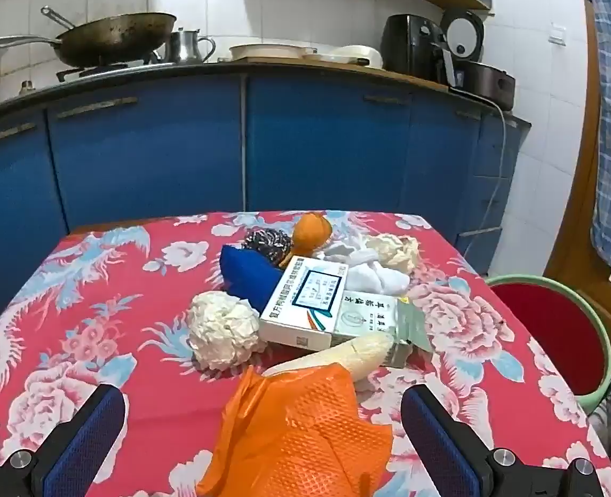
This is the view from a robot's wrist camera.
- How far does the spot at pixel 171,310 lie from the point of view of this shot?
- 27.9 centimetres
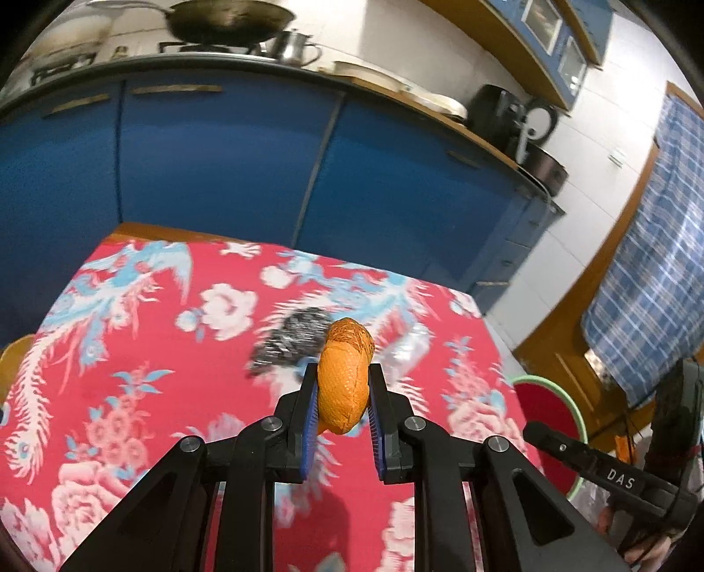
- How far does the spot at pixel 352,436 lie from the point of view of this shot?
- 20.2 centimetres
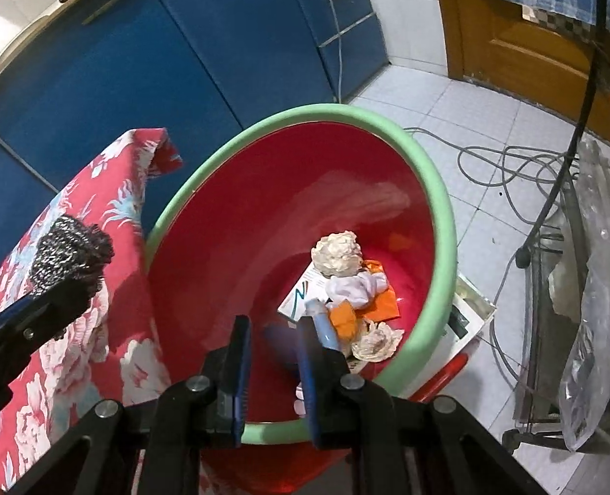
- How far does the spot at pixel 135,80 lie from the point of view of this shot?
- 51.8 centimetres
